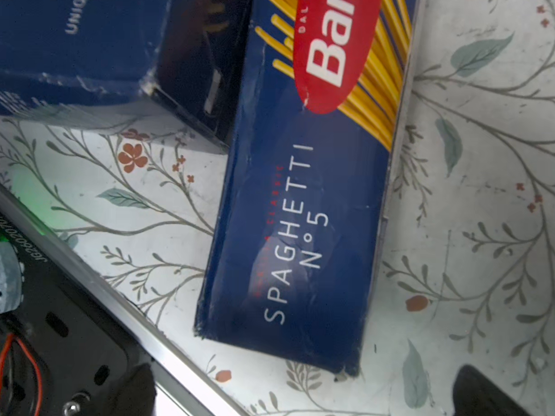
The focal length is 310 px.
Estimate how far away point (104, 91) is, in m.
0.09
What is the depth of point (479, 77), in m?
0.15
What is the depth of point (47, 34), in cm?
9.7
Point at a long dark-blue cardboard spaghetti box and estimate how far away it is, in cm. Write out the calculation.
Location: (308, 207)
Edge pixels: (234, 133), (389, 160)
Size in the image = sqrt((389 - 234)^2 + (160 - 133)^2) = 157 px
True size: about 6.4 cm
Depth = focal length * true size / size in the image = 310 * 6.4 / 157 = 12.6 cm
